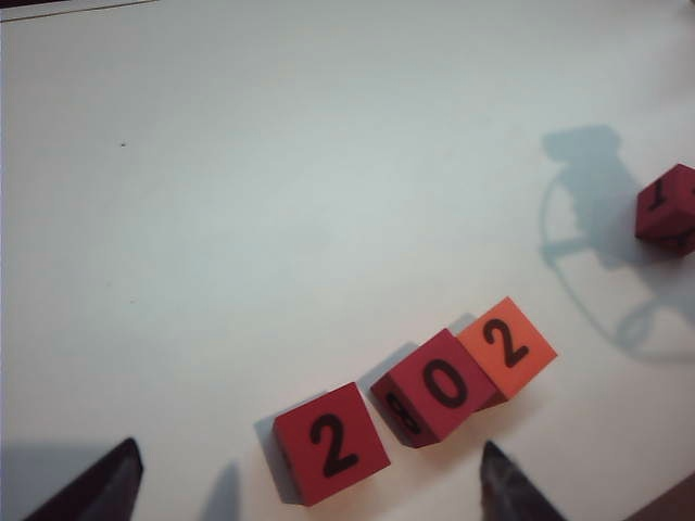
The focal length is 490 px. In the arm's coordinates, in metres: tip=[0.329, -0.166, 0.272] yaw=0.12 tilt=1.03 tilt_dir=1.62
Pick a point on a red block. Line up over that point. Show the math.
Red block: pixel (327, 436)
Where the gripper would land: (284, 514)
Gap right in the image ≈ 0.020 m
Gap up in the image ≈ 0.037 m
Image right, in the arm's axes = (cos(yaw), sin(yaw)) = (cos(0.12), sin(0.12)) = (0.993, 0.120)
Image up, in the arm's axes = (-sin(yaw), cos(yaw)) = (-0.120, 0.993)
Move = gap right × image right + gap up × image up = 0.020 × (0.993, 0.120) + 0.037 × (-0.120, 0.993) = (0.015, 0.039) m
Target = tip + move = (0.329, -0.166) + (0.015, 0.039) = (0.344, -0.127) m
Length of the move = √(0.015² + 0.039²) = 0.042 m
Lined up before the move (within 0.02 m)? 0.042 ≥ 0.02, so no
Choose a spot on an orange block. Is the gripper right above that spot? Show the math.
Orange block: pixel (503, 341)
Where the gripper would land: (284, 514)
Gap right in the image ≈ 0.129 m
Gap up in the image ≈ 0.100 m
Image right, in the arm's axes = (cos(yaw), sin(yaw)) = (cos(0.12), sin(0.12)) = (0.993, 0.120)
Image up, in the arm's axes = (-sin(yaw), cos(yaw)) = (-0.120, 0.993)
Move = gap right × image right + gap up × image up = 0.129 × (0.993, 0.120) + 0.100 × (-0.120, 0.993) = (0.116, 0.115) m
Target = tip + move = (0.329, -0.166) + (0.116, 0.115) = (0.445, -0.051) m
Length of the move = √(0.116² + 0.115²) = 0.163 m
Lined up (within 0.02 m)? 0.163 ≥ 0.02, so no
